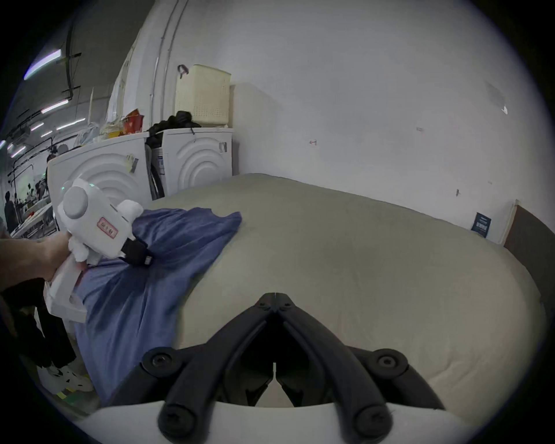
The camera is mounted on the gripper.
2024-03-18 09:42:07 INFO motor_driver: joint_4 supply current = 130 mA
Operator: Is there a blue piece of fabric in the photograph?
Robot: Yes, there is.
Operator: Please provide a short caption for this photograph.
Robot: Gripper facing a cloth-covered surface
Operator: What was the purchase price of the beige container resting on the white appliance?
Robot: The photograph does not show its price.
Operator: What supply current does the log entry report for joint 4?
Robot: The log entry reports a supply current of 130 mA.
Operator: need distance the surface at (389, 302) to the point at (180, 240)
Robot: 47 centimetres.
Operator: need distance the surface at (194, 112) to the surface at (223, 161)
Robot: 43 centimetres.
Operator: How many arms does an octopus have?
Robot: An octopus has eight arms.
Operator: camera to the surface at (194, 112) distance pls
Robot: 84 centimetres.
Operator: nearer the camera? the point at (180, 240) or the surface at (289, 176)
Robot: The point at (180, 240).
